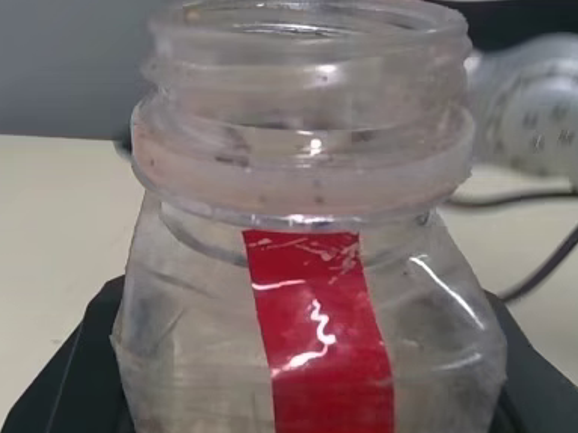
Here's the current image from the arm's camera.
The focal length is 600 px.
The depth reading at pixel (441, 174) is 6.6 cm.
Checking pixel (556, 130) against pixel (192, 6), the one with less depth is pixel (192, 6).
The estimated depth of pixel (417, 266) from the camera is 6.8 cm.
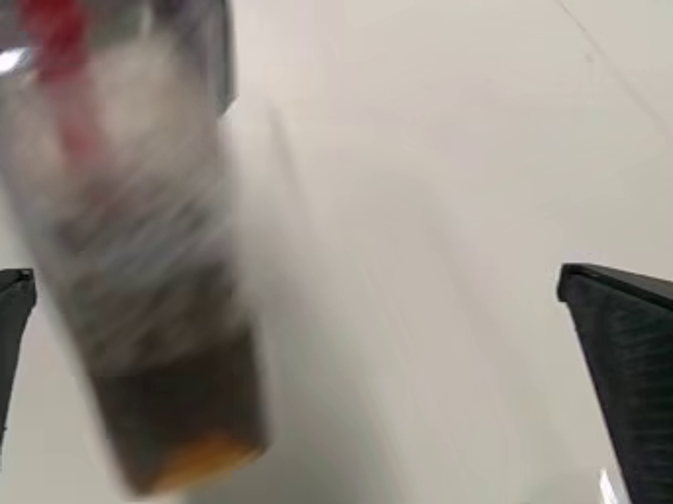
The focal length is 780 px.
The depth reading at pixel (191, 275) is 15.0 cm.
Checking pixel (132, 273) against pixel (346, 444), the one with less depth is pixel (132, 273).
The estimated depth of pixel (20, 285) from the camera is 9.3 cm.
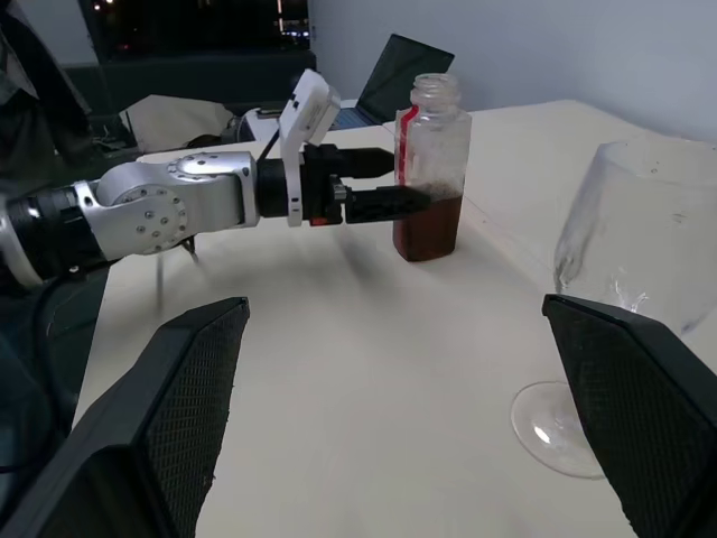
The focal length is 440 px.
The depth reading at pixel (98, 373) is 29.9 cm.
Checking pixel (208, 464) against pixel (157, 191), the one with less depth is pixel (208, 464).
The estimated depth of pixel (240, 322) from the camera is 9.7 cm.
